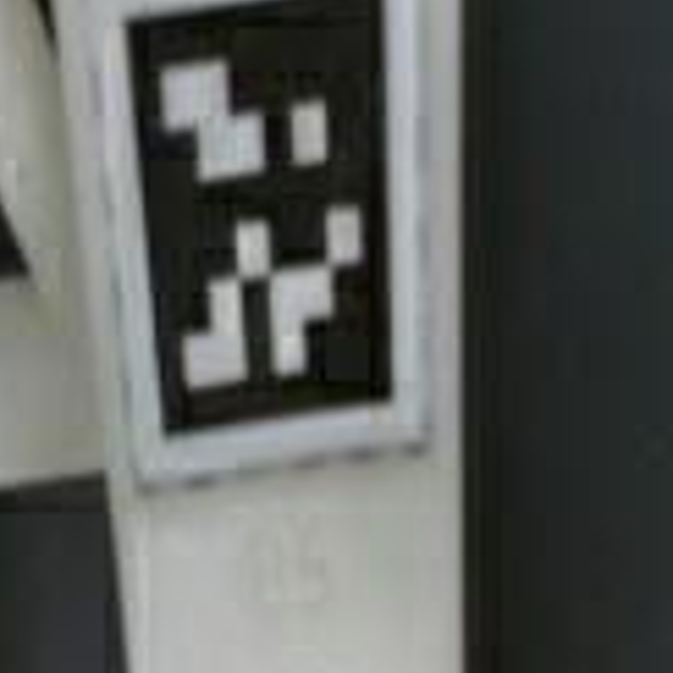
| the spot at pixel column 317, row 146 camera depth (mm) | 73 |
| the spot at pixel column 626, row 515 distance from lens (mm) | 111 |
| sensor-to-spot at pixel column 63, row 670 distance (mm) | 112 |
